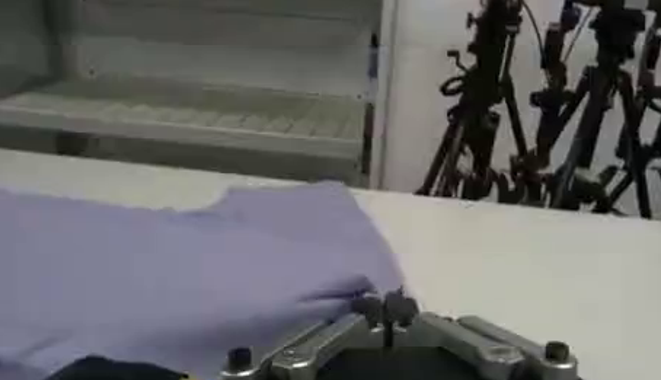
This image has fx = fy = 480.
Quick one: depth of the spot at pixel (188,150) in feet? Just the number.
4.7
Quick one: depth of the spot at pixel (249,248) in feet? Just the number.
1.6
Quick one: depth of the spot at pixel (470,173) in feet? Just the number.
3.5
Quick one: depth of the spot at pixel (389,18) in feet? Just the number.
4.0
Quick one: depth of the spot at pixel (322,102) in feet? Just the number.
4.3
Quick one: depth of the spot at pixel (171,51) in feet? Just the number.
4.6
